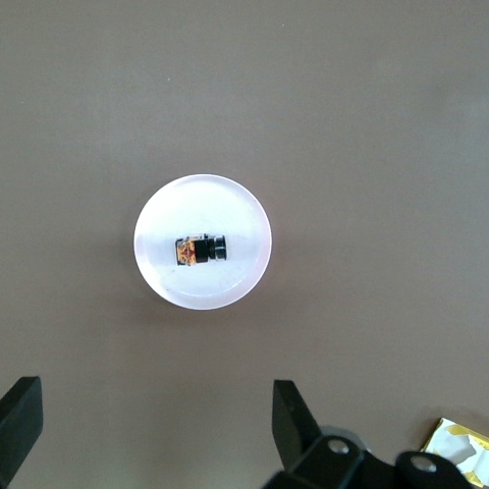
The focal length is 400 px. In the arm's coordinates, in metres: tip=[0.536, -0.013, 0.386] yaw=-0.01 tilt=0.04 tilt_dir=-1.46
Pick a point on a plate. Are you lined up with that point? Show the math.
Plate: at (197, 204)
Going straight down, the gripper lands at: (174, 246)
Error right in the picture ~ 0.031 m
Error up in the picture ~ 0.057 m
Picture right, in the arm's axes = (cos(yaw), sin(yaw)) = (cos(-0.01), sin(-0.01)) = (1.000, -0.010)
Picture up, in the arm's axes = (-sin(yaw), cos(yaw)) = (0.010, 1.000)
Move = error right * picture right + error up * picture up = 0.031 * (1.000, -0.010) + 0.057 * (0.010, 1.000) = (0.032, 0.057) m
New position = tip + move = (0.536, -0.013) + (0.032, 0.057) = (0.568, 0.044) m
Distance to move = sqrt(0.032**2 + 0.057**2) = 0.065 m
Lined up (within 0.02 m)? 0.065 >= 0.02, so no
